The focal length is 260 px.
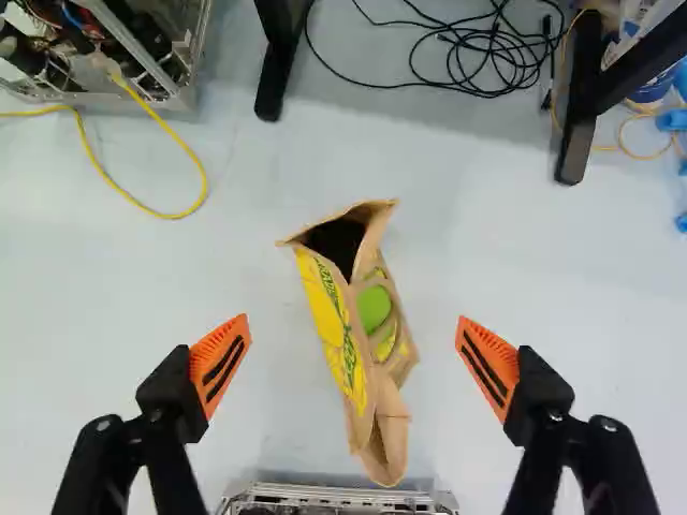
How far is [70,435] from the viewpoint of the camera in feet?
2.224

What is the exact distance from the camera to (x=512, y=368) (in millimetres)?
127

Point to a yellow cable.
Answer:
[94, 162]

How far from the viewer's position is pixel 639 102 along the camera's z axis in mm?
721

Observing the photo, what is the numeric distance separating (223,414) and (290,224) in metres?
0.547

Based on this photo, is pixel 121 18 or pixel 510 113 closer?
pixel 121 18

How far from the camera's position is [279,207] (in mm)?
725

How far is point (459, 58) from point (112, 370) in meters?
1.343

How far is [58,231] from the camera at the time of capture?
0.720m

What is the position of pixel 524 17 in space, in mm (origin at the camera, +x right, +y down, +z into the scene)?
(533, -777, 768)

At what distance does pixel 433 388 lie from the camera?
27.46 inches

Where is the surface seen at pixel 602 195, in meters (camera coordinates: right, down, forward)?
(0.730, -0.209, 0.735)

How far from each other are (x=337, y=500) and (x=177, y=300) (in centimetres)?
65.8

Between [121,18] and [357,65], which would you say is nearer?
[121,18]

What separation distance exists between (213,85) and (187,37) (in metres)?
0.119

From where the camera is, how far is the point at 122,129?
0.739m

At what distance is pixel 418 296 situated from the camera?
2.340 ft

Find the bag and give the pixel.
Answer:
[332,323]

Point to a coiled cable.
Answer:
[483,70]
